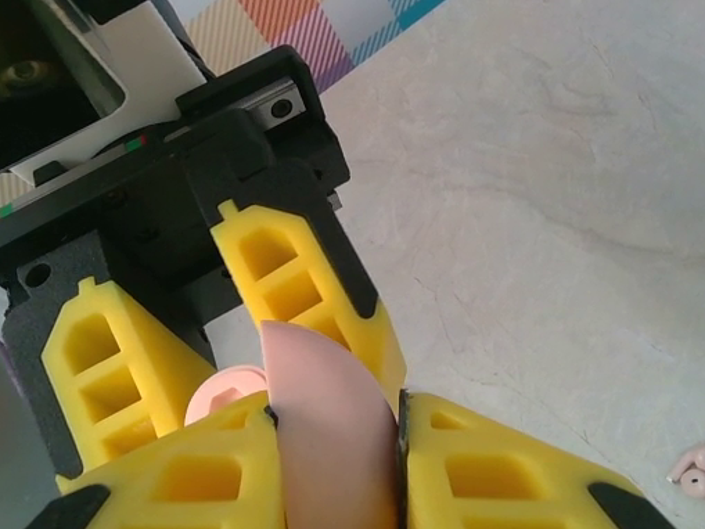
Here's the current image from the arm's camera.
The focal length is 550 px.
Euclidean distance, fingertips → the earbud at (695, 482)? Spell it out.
thirteen inches
